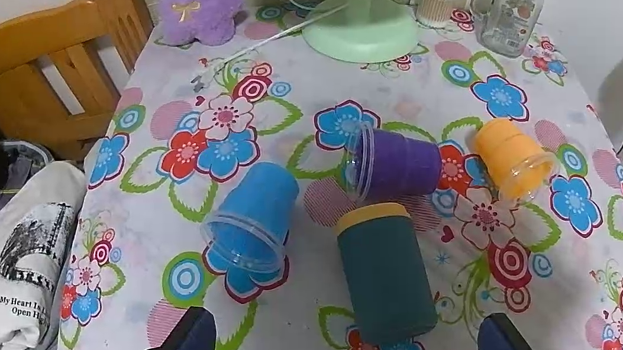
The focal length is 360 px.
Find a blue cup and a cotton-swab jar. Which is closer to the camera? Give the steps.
Blue cup: at (255, 216), depth ~ 28.6 cm
Cotton-swab jar: at (436, 0), depth ~ 47.7 cm
Depths: 28.6 < 47.7
Closer: blue cup
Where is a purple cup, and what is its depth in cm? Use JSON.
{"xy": [396, 160], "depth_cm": 32.2}
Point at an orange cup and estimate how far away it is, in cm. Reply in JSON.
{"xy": [512, 160], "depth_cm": 33.1}
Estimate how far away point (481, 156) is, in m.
0.378
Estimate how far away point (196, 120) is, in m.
0.418
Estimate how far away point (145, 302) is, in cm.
31.2
